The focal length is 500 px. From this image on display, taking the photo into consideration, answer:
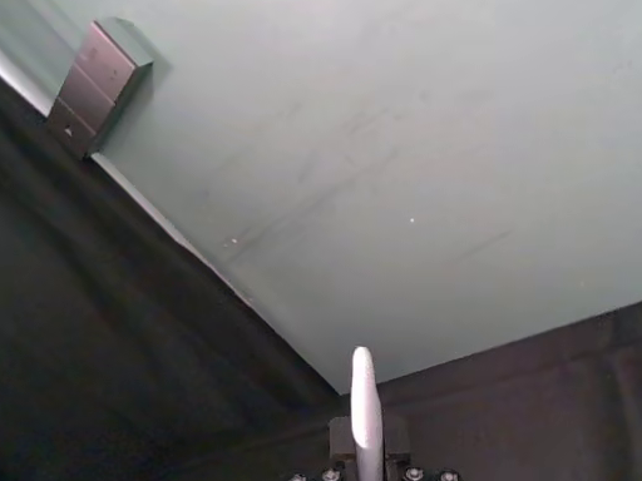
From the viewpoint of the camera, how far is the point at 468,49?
585 millimetres

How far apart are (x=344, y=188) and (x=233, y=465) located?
418 mm

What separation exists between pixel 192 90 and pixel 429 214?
0.412m

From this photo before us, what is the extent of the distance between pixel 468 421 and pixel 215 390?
2.311 feet

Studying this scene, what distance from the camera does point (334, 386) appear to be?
1.051m

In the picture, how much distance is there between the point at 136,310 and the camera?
0.938 m

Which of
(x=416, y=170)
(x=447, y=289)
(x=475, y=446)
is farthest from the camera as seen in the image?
(x=447, y=289)

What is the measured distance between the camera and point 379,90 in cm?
65.7

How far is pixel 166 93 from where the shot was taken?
799mm

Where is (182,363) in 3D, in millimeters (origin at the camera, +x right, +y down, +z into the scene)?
(-268, 240, 962)

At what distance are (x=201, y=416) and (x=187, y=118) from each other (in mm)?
566

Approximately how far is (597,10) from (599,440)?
0.445 metres

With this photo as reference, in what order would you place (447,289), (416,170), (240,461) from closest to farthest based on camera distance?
(240,461)
(416,170)
(447,289)

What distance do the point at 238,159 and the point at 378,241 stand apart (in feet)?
0.865

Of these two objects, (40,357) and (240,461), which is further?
(40,357)

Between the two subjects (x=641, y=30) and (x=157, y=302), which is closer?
(x=641, y=30)

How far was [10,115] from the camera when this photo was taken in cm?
88.6

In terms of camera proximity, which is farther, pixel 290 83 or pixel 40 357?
pixel 40 357

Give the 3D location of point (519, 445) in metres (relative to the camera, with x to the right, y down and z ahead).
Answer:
(0.134, 0.139, 0.326)

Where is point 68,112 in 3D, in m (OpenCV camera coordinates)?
(-0.432, -0.220, 0.855)

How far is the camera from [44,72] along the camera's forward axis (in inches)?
34.28

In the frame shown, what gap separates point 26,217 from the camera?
88.0 centimetres

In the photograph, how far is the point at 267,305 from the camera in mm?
996
